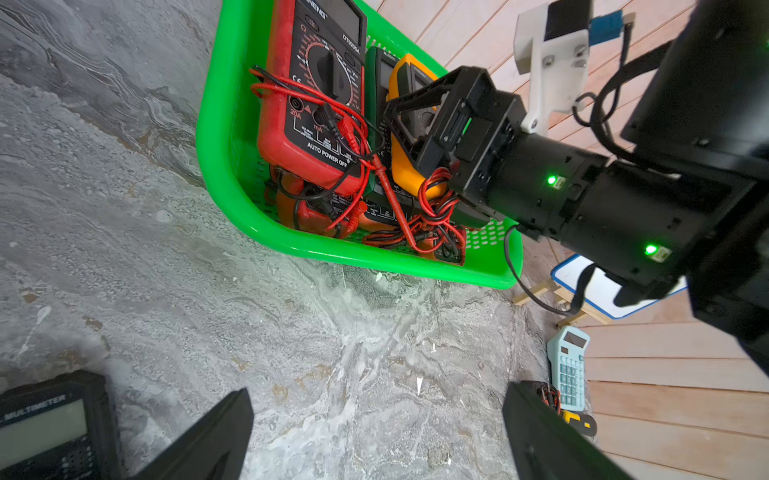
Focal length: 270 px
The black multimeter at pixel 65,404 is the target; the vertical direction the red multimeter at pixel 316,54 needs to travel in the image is down.
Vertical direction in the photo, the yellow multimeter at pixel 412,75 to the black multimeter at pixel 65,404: down.
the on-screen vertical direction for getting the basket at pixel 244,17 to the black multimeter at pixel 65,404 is down
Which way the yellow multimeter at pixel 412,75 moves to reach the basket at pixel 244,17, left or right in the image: left.
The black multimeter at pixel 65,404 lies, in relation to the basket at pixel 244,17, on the left side of it in the image.
